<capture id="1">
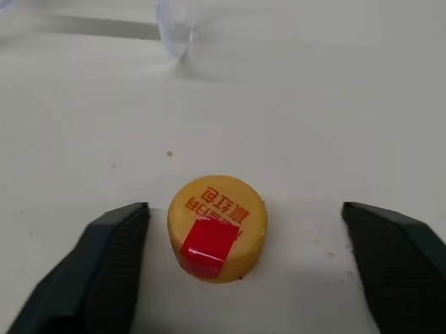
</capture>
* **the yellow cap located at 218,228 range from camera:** 89 mm
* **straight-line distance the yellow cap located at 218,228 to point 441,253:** 50 mm
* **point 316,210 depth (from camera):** 106 mm
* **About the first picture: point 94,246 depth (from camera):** 68 mm
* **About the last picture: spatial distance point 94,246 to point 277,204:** 60 mm
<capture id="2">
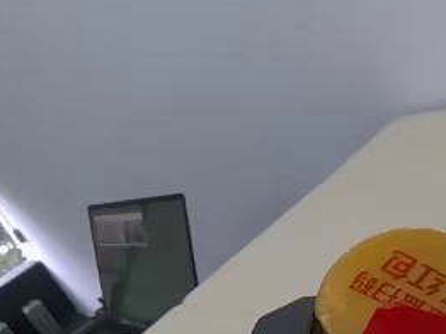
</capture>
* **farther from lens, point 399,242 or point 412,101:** point 412,101
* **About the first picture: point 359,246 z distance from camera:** 86 mm
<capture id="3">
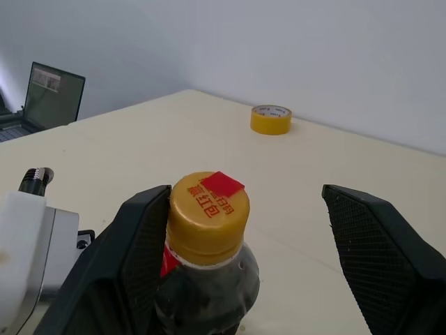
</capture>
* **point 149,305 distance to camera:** 75 mm
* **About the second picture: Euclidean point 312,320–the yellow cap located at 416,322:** 14 mm
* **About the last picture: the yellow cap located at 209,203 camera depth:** 95 mm
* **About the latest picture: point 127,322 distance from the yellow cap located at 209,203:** 44 mm
